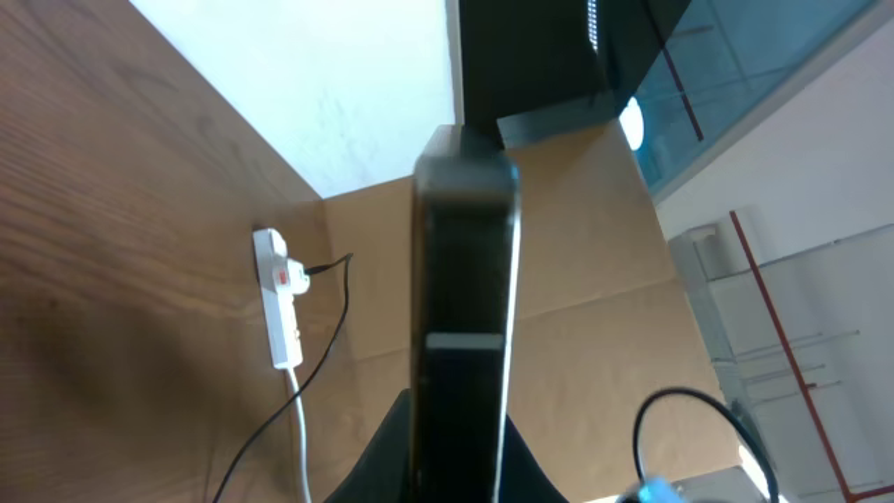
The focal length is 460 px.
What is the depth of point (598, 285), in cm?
104.2
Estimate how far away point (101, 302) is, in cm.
35.5
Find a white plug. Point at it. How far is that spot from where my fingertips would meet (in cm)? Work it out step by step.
Where the fingertips would meet: at (446, 412), depth: about 9.5 cm
White plug: at (284, 278), depth: about 64.3 cm
Forward = object depth - fingertip depth = 64.3 - 9.5 = 54.8 cm
Right of the fingertips: about -23.5 cm
Down from the fingertips: about 0.4 cm
Total distance = sqrt(forward^2 + right^2 + down^2) = sqrt(54.8^2 + (-23.5)^2 + 0.4^2) = 59.6 cm
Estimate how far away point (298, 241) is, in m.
0.877
